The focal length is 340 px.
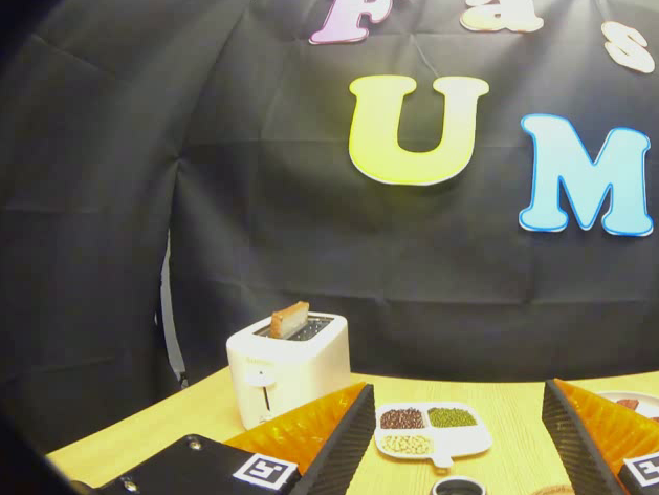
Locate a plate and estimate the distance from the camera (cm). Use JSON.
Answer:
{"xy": [655, 408], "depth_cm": 26.0}

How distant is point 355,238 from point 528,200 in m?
0.349

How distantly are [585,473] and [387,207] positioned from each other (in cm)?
62.3

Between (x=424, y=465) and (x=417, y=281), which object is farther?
(x=417, y=281)

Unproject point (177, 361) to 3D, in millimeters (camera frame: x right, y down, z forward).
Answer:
(-480, 356, 891)

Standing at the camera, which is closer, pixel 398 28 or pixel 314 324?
pixel 314 324

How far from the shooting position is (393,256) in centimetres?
64.8

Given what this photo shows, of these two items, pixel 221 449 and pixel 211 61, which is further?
pixel 211 61

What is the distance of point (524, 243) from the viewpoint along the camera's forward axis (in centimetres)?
56.7

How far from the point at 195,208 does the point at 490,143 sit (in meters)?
0.687

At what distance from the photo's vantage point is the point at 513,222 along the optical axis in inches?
22.68

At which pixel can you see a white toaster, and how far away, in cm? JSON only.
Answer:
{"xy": [288, 368], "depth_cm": 33.9}

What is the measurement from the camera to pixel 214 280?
2.547 ft

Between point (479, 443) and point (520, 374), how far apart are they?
0.339 meters

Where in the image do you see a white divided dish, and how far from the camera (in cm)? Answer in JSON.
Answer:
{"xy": [432, 430], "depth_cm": 33.3}

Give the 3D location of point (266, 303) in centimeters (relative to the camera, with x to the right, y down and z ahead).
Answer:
(-14.2, 13.3, 73.1)

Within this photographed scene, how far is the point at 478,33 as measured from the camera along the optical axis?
25.14 inches

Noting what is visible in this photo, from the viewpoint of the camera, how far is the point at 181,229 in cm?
80.6

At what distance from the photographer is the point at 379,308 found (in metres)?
0.651

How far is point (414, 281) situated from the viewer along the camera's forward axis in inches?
24.87
